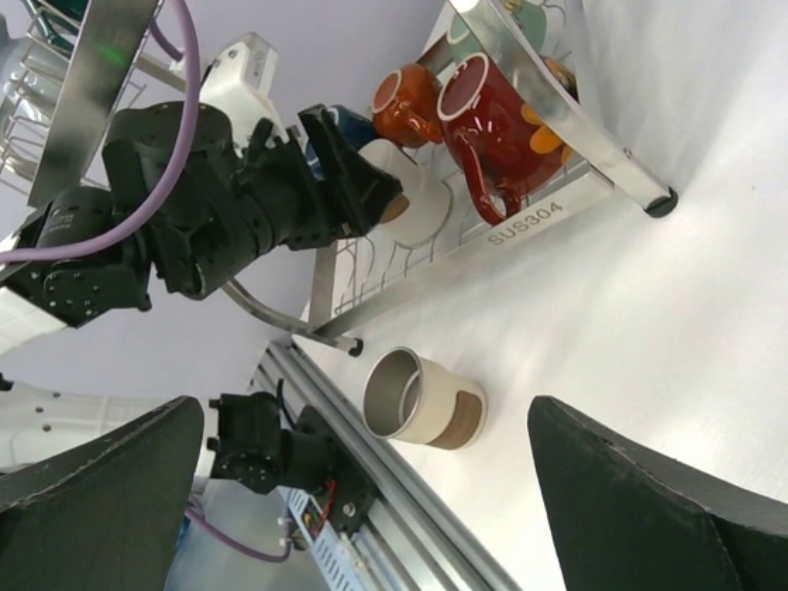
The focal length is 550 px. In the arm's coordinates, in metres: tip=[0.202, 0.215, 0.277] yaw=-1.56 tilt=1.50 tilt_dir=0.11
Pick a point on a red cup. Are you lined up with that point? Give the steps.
Red cup: pixel (508, 153)
Spot straight below the gripper: (761, 541)
Offset right in the image: about -0.043 m
Offset up in the image: about 0.269 m
Image right, in the arm's axes = (cos(yaw), sin(yaw)) = (cos(-1.56), sin(-1.56)) = (0.011, -1.000)
Image up, in the arm's axes = (-sin(yaw), cos(yaw)) = (1.000, 0.011)
Move = offset right * image right + offset up * image up = -0.043 * (0.011, -1.000) + 0.269 * (1.000, 0.011) = (0.269, 0.046) m
Target = tip + move = (0.202, 0.215) + (0.269, 0.046) = (0.471, 0.261) m
Distance to move = sqrt(0.269^2 + 0.046^2) = 0.273 m
Lined up (within 0.02 m)? 0.273 >= 0.02, so no
